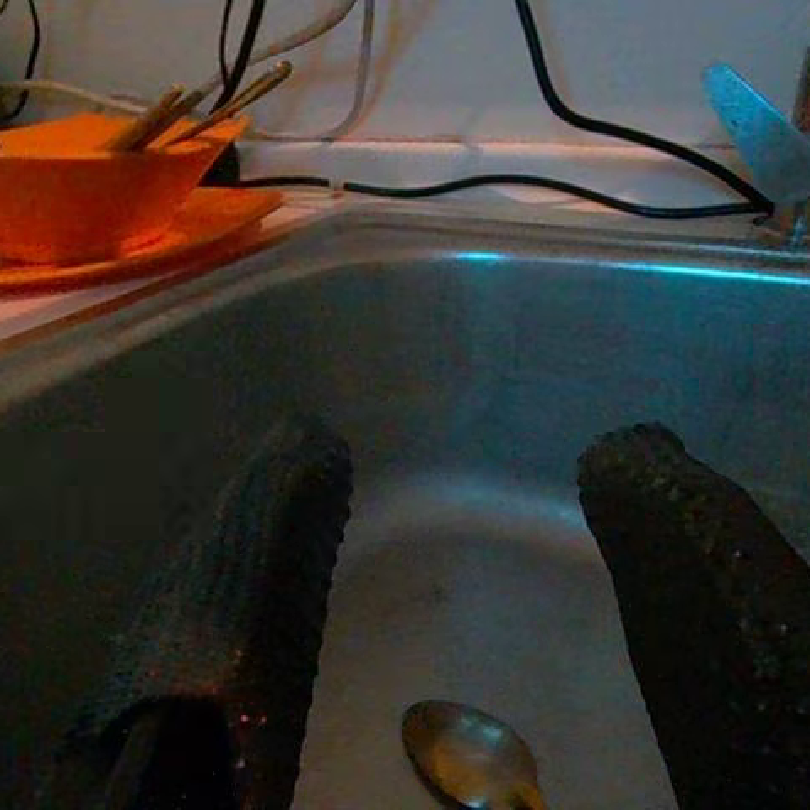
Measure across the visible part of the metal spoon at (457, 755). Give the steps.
Physical size ≈ 5.6 cm
Edges: (407, 755), (534, 755)
Size in the image = 534 − 407 = 127 px
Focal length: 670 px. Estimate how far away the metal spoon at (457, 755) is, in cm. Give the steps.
Distance = focal length × physical size ÷ size in the image = 670 × 5.6 ÷ 127 = 29.5 cm
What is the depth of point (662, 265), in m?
0.330
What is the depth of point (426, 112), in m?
0.458
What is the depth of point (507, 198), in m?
0.441
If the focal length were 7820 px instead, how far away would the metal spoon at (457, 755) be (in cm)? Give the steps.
Distance = focal length × physical size ÷ size in the image = 7820 × 5.6 ÷ 127 = 344.8 cm
